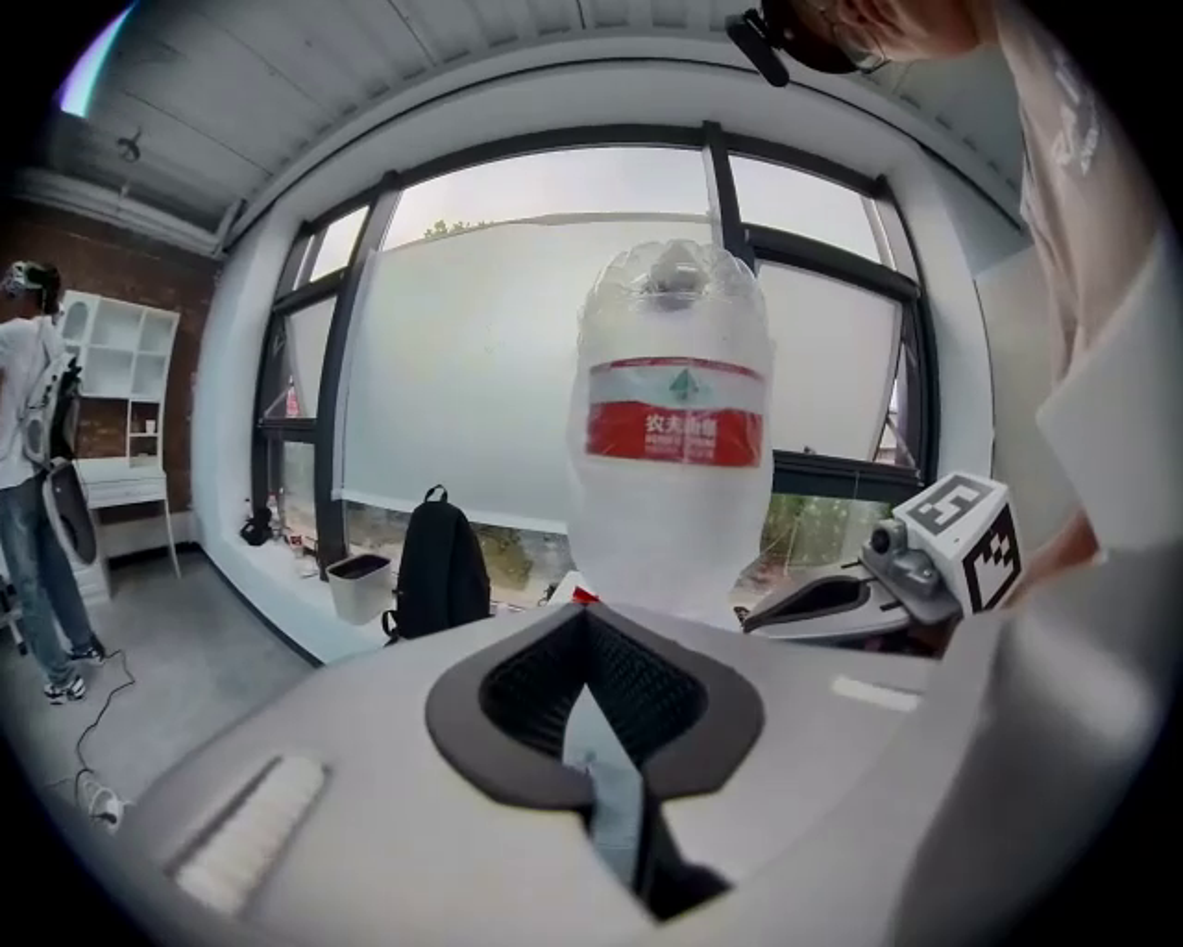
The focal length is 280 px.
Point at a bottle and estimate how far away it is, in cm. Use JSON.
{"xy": [668, 431], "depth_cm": 25.1}
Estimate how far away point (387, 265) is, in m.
1.038
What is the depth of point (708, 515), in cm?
25.1
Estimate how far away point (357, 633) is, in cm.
75.3
